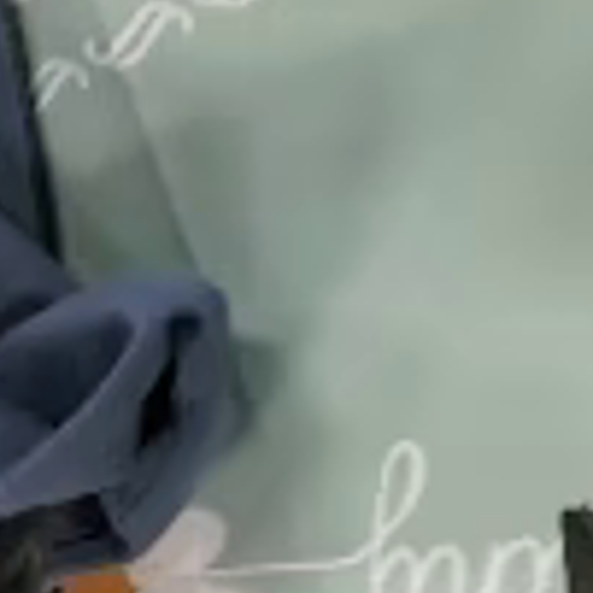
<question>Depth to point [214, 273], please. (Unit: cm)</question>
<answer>Point [214, 273] lies at roughly 28.9 cm from the camera.</answer>
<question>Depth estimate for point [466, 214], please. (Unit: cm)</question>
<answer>Point [466, 214] has a depth from the camera of 24.1 cm.</answer>
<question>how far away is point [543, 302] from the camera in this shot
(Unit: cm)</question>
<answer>In this image, the depth of point [543, 302] is roughly 23.6 cm.</answer>
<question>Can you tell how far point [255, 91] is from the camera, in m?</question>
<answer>Point [255, 91] is at a depth of 0.266 m.</answer>
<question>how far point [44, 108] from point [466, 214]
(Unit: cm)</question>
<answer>The distance from point [44, 108] to point [466, 214] is 11.6 cm.</answer>
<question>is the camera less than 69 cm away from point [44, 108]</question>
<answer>Yes</answer>
